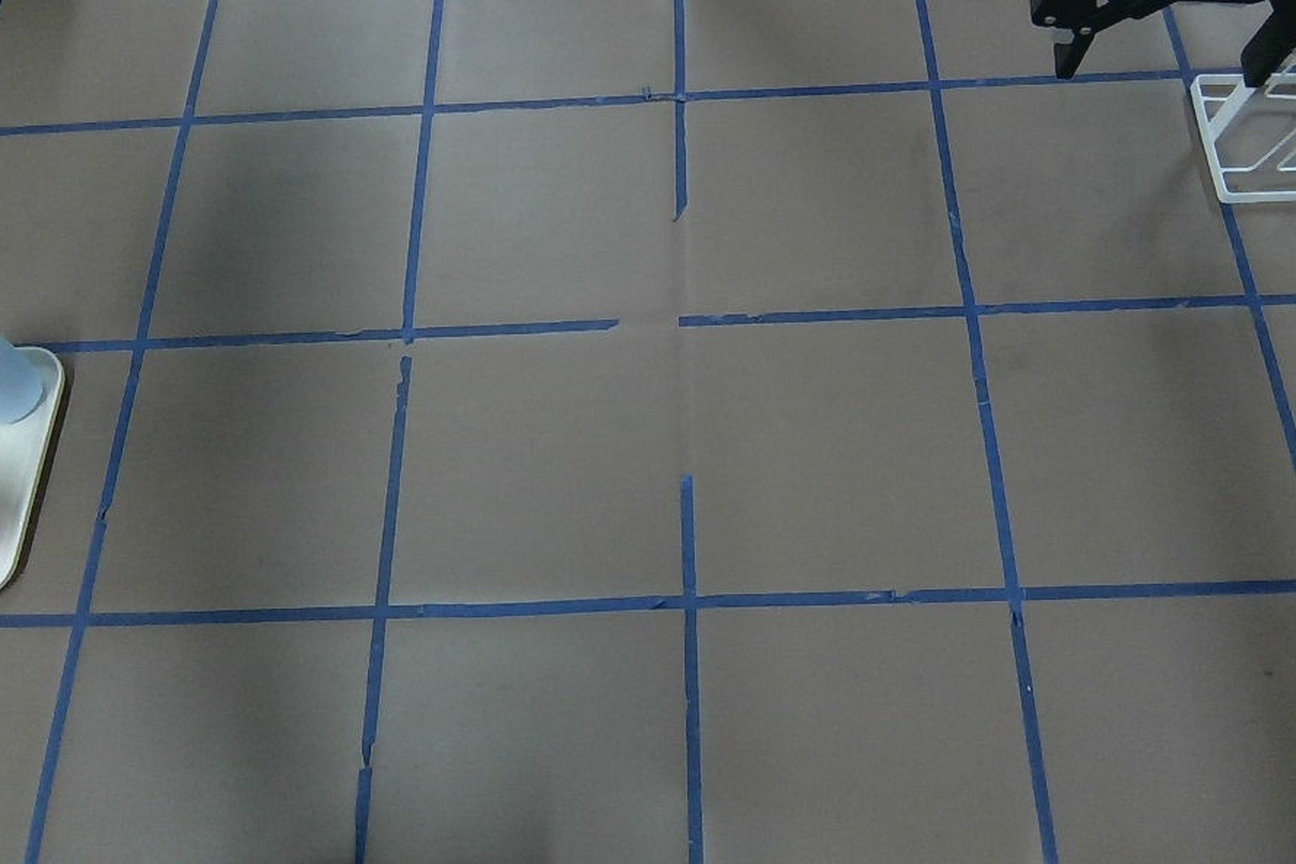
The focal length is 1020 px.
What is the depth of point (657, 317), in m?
0.889
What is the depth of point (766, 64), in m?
0.991
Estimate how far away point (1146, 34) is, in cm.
98.2
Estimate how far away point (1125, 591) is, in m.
0.771
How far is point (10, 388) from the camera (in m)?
0.843
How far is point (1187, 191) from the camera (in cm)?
90.9
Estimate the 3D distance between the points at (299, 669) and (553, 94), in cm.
56.1
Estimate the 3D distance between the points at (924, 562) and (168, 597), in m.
0.594
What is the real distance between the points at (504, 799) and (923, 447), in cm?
41.8
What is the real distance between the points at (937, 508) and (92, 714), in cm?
66.9
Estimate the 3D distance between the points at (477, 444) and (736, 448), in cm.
21.4
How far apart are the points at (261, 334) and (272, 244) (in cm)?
9.3
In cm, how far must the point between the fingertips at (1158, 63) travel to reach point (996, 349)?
38.0
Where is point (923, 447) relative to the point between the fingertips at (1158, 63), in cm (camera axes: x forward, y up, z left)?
31.6, -22.6, 3.7
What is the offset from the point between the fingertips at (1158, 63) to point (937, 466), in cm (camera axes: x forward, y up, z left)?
31.0, -24.1, 2.7
